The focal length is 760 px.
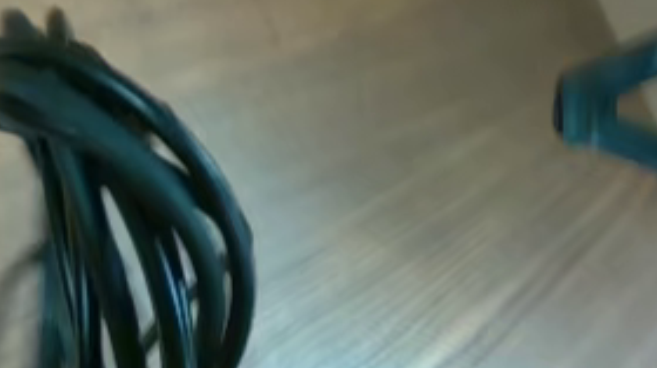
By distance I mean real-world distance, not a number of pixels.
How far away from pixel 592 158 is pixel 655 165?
586mm

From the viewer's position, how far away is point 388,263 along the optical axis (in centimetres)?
54.2

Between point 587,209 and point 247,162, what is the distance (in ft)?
1.26

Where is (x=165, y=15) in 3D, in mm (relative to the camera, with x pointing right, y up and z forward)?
(-101, 105, 459)

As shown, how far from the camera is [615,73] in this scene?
19.5 cm

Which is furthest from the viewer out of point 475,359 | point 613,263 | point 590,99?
point 613,263

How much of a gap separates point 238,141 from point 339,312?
12.7cm

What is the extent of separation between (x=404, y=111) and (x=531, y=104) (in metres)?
0.17

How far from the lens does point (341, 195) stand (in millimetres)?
526

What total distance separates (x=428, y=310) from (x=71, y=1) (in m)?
0.32

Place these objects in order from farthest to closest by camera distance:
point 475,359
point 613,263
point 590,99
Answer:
1. point 613,263
2. point 475,359
3. point 590,99

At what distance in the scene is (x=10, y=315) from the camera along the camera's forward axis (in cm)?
35.1

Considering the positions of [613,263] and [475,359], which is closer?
[475,359]

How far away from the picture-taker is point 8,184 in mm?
364

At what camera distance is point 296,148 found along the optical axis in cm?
50.8

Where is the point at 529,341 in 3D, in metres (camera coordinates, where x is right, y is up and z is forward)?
(0.149, -0.120, 0.628)

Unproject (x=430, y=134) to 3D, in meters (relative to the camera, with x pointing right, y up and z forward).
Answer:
(0.075, 0.039, 0.607)

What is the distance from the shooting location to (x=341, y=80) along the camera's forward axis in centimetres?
55.3

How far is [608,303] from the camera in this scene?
72.0cm

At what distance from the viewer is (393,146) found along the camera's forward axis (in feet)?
1.88

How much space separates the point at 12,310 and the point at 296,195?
0.20 meters
